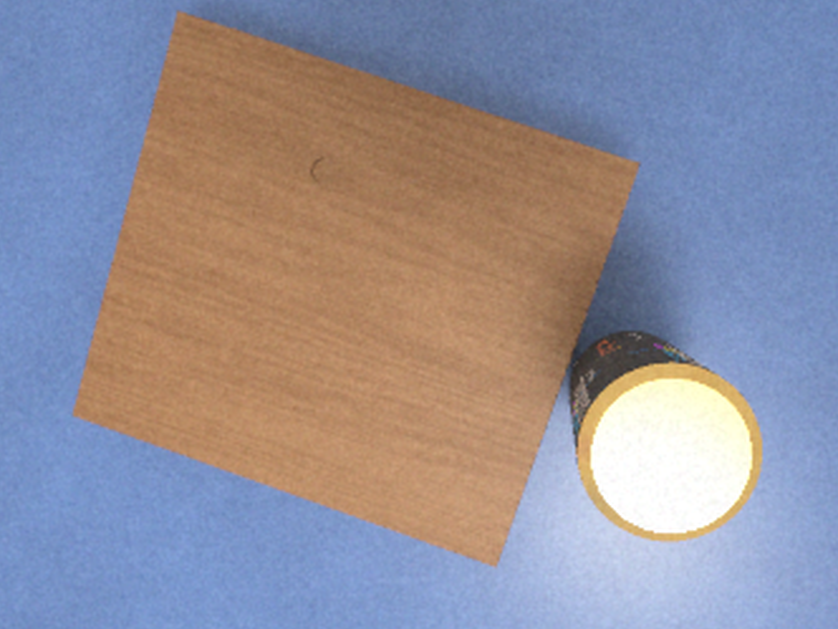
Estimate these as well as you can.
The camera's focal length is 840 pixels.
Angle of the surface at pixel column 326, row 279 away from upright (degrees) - 90°
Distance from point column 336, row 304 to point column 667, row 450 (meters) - 0.157 m
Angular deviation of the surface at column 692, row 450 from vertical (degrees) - 90°
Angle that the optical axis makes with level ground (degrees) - 80°
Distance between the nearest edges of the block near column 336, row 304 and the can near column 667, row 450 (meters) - 0.004 m
